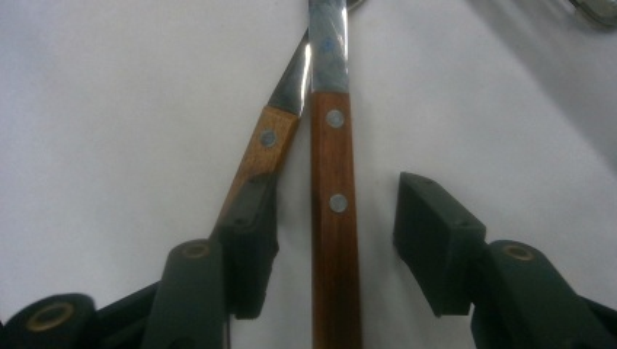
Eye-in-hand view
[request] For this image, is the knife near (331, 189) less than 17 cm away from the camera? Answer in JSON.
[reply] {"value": true}
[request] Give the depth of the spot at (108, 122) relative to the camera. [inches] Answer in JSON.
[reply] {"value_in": 5.1}
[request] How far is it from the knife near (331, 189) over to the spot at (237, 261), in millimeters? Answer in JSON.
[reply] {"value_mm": 42}
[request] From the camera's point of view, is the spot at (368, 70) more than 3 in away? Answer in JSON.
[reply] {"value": true}
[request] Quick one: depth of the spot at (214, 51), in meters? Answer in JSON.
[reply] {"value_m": 0.125}
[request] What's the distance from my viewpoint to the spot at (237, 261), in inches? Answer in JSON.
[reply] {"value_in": 2.7}
